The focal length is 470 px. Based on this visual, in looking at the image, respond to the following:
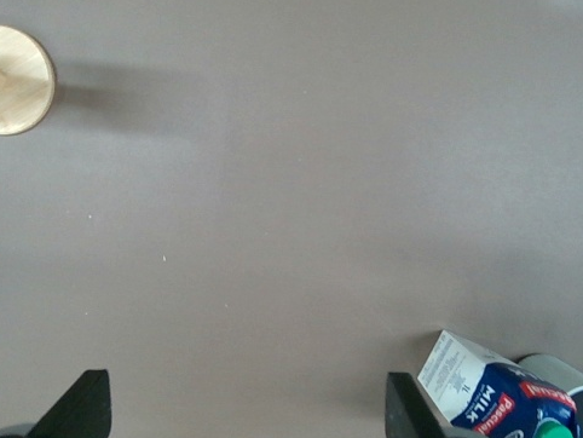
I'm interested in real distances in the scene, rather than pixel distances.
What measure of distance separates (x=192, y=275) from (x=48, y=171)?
0.213 m

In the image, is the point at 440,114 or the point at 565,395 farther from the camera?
the point at 440,114

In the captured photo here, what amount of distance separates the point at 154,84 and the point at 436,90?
331 millimetres

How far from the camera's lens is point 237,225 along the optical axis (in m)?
0.561

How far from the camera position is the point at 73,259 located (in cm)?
56.0

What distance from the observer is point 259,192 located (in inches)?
22.01

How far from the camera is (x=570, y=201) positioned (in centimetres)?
56.8

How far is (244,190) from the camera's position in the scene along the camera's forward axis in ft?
1.832

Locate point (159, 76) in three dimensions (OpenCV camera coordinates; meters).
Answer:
(-0.156, -0.167, 0.546)

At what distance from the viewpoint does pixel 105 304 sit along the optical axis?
56.5cm

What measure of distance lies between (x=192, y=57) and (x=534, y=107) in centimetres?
40.5

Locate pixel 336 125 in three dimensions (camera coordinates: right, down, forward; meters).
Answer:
(0.053, -0.110, 0.555)

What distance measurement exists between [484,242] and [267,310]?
0.274 meters

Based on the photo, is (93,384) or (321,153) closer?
(93,384)

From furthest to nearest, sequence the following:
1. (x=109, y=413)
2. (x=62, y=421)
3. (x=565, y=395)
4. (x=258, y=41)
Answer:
(x=258, y=41) → (x=565, y=395) → (x=109, y=413) → (x=62, y=421)

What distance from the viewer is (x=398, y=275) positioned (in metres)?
0.570

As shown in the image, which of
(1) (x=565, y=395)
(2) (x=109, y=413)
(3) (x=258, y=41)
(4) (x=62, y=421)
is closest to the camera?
(4) (x=62, y=421)

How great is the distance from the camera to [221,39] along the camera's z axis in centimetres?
54.4

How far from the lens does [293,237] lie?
564 millimetres

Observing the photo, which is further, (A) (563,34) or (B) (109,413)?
(A) (563,34)

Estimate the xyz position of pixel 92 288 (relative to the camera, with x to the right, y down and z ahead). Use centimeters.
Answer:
(-24.3, 8.5, 56.3)

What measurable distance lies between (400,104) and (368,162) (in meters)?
0.077

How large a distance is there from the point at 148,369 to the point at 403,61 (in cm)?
48.3
